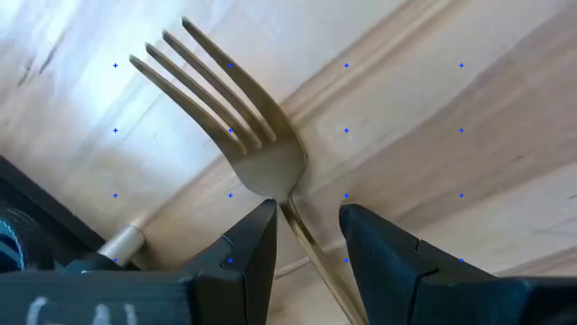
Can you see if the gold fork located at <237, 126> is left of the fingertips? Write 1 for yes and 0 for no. 1
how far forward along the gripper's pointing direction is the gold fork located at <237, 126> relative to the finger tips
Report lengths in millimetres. roughly 11 mm
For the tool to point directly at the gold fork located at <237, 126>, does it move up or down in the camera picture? up
